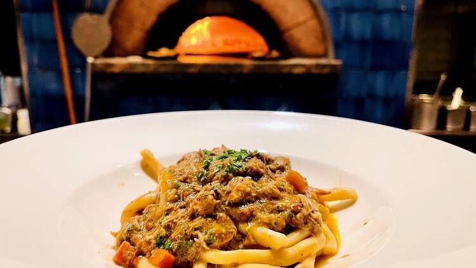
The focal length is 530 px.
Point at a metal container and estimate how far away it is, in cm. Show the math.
Position in the image: (424, 112)
Endpoints: (423, 129), (426, 94)
Apparent span = sqrt((426 - 423)^2 + (129 - 94)^2) = 35 px
True span ≈ 20.7 cm
Distance from the camera = focal length * true span / apparent span = 530 * 20.7 / 35 = 313.5 cm
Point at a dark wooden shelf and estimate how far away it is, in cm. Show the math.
Position in the image: (215, 67)
Endpoints: (91, 65), (341, 67)
Apparent span = sqrt((341 - 91)^2 + (67 - 65)^2) = 250 px
True span ≈ 133.6 cm
Distance from the camera = focal length * true span / apparent span = 530 * 133.6 / 250 = 283.2 cm
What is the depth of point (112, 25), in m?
2.91
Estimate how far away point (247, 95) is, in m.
3.04
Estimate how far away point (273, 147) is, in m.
2.04
